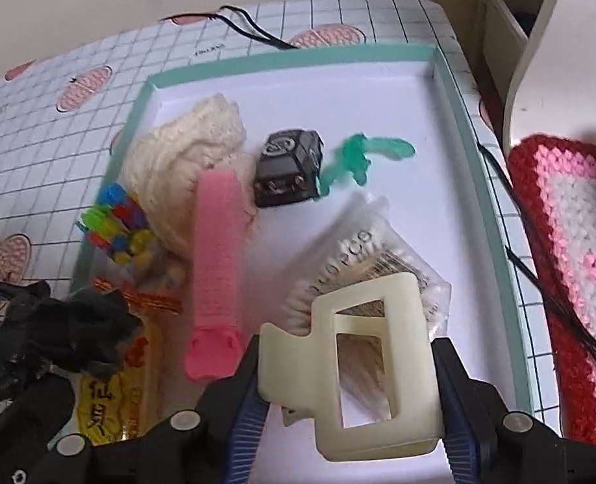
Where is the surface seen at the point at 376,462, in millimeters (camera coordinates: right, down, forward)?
(33, 101, 160)

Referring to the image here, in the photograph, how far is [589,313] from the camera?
18.4 centimetres

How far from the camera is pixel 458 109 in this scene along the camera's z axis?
0.744 ft

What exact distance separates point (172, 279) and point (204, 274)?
2.8cm

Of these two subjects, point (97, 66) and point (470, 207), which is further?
point (97, 66)

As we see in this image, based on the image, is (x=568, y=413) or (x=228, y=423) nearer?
(x=228, y=423)

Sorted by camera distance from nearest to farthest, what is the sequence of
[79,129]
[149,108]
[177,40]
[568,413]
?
[568,413] → [149,108] → [79,129] → [177,40]

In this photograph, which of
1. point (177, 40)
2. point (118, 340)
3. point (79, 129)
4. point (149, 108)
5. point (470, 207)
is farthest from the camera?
point (177, 40)

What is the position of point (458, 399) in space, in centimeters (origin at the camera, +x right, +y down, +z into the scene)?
(3.6, 3.6, 8.1)

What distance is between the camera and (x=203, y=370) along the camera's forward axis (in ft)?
0.536

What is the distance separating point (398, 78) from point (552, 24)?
0.431ft

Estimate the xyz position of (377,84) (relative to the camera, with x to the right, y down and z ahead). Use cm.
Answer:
(5.8, -11.9, 28.1)

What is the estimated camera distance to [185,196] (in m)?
0.211

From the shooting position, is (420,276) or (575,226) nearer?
(420,276)

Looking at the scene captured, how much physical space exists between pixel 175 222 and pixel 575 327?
225 millimetres

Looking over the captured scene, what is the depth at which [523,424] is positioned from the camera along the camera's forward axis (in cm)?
6.8

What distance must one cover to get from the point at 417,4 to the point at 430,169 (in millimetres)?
244

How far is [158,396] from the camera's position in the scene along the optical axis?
17.9 cm

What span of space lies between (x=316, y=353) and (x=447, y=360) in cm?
3.8

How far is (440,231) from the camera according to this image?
0.703 feet

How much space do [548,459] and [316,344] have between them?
0.073 m

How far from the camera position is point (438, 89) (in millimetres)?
261

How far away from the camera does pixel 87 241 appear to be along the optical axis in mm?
215
